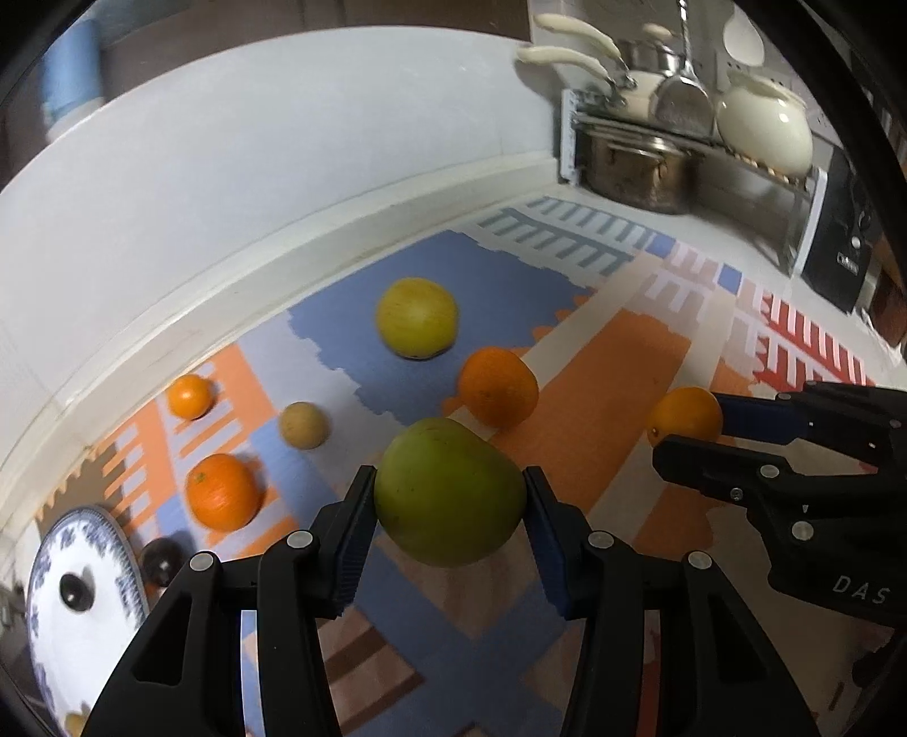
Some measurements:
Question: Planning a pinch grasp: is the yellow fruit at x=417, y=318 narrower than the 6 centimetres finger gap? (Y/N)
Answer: Y

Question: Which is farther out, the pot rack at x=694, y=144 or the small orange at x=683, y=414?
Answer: The pot rack

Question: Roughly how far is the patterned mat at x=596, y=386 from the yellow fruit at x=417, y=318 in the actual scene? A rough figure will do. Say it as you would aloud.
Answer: Eleven centimetres

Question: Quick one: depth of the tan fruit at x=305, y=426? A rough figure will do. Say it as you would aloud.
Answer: Seventeen centimetres

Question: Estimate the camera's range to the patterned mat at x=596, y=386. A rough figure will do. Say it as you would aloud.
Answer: Nineteen centimetres

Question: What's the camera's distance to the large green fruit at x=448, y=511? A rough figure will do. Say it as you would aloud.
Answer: Nine centimetres

